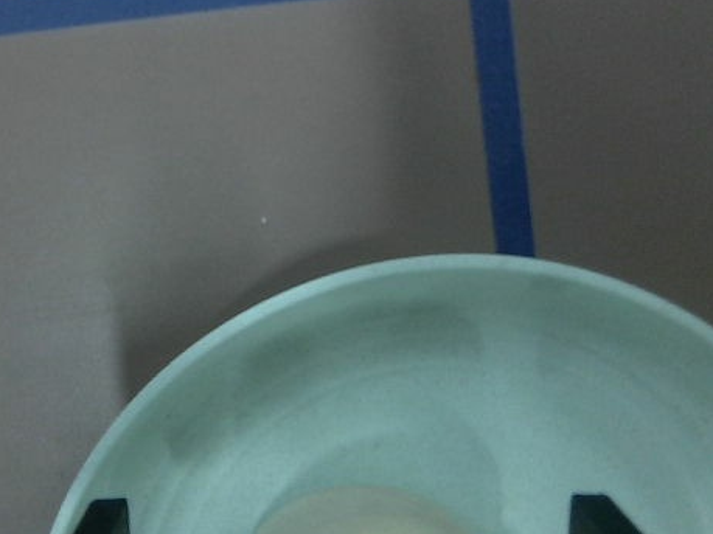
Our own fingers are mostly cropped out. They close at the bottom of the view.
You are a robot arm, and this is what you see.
The plate at (493, 385) — left of the gripper or not? (Y/N)
Answer: N.
How much does the wrist need to advance for the fingertips to be even with the plate at (493, 385) (mm)?
Answer: Approx. 26 millimeters.
How far is the plate at (493, 385) displaced vertically from the end effector's aim, in the end effector frame (mm)?
Answer: 22 millimeters up.
